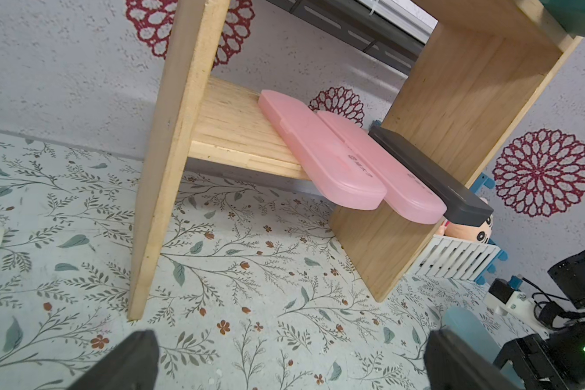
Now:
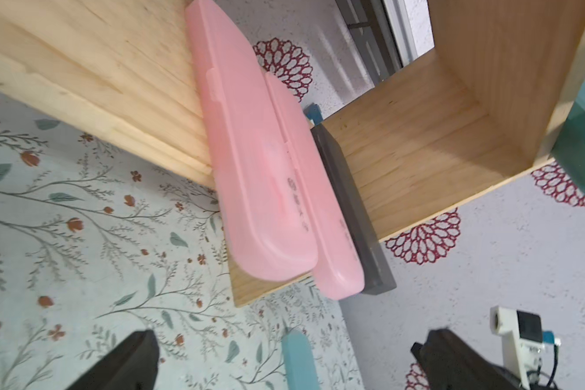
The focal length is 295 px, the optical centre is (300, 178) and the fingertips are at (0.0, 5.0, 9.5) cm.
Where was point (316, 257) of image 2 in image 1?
[385, 189]
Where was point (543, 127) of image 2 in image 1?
[530, 22]
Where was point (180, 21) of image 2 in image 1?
[257, 109]
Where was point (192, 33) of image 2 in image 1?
[265, 110]
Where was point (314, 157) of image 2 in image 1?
[373, 145]
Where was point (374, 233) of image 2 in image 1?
[455, 180]
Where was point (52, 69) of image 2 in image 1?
[223, 144]
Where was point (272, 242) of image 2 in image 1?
[348, 182]
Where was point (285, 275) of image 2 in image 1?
[363, 201]
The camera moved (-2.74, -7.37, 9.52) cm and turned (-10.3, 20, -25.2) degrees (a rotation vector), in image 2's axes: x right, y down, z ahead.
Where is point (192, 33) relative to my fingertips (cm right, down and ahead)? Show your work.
In image 1: (265, 110)
Lens distortion: small
With the camera's turn undone = (265, 110) rotated by (10.3, -20, 25.2) degrees = (201, 8)
Disparity in y = 8 − 33 = -25 px
Pixels from centre = 8 − 178 = -170 px
Depth = (focal length × move down − pixels from centre × move ahead) / disparity = (295 × (-7.37) − (-170) × 9.52) / (-25) = (-2174.15 − (-1618.4)) / (-25) = -555.75 / (-25) = 22.2 cm
Right of the camera ≈ -8.1 cm
Down from the camera ≈ -10.2 cm
From the fingertips = (right, down, depth) − fingertips = (-8.1, -10.2, 22.2) − (0.0, 5.0, 9.5) = (-8.1, -15.2, 12.7) cm
Between the fingers? no
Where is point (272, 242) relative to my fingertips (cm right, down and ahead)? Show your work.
In image 1: (348, 182)
Lens distortion: small
With the camera's turn undone = (348, 182) rotated by (10.3, -20, 25.2) degrees = (252, 127)
Disparity in y = 127 − 242 = -115 px
Pixels from centre = 127 − 178 = -51 px
Depth = (focal length × move down − pixels from centre × move ahead) / disparity = (295 × (-7.37) − (-51) × 9.52) / (-115) = (-2174.15 − (-485.52)) / (-115) = -1688.63 / (-115) = 14.7 cm
Right of the camera ≈ -1.4 cm
Down from the camera ≈ 2.9 cm
From the fingertips = (right, down, depth) − fingertips = (-1.4, 2.9, 14.7) − (0.0, 5.0, 9.5) = (-1.4, -2.1, 5.2) cm
Between the fingers? no
